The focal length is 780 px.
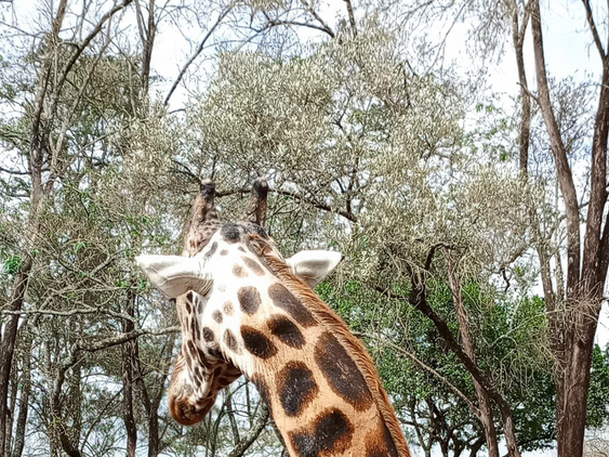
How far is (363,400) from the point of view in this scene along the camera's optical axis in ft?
5.78

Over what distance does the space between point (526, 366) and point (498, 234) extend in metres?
2.99

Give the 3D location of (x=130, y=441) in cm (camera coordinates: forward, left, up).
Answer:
(965, 214, -262)

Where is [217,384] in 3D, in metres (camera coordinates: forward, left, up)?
(2.24, 0.25, -0.45)

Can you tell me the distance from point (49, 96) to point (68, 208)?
160 centimetres

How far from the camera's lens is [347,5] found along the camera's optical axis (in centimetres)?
975

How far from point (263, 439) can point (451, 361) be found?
3.62m

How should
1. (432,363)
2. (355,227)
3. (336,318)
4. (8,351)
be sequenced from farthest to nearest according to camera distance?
(432,363), (8,351), (355,227), (336,318)

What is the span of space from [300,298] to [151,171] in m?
6.09

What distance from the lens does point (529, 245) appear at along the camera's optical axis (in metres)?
8.32

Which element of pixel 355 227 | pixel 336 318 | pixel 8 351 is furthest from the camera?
pixel 8 351

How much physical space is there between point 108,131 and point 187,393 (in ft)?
28.1

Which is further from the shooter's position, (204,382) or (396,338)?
(396,338)

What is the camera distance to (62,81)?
30.8 ft

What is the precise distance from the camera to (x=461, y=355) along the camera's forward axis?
27.4 ft

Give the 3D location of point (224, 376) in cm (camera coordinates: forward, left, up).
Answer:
(221, 23, -42)

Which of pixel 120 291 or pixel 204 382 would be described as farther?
pixel 120 291

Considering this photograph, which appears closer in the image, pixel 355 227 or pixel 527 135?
pixel 355 227

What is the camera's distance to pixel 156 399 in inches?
403

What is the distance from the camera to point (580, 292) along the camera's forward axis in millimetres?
8561

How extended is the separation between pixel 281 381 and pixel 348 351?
0.17 meters

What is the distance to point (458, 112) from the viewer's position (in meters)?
8.42

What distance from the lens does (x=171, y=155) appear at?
803cm
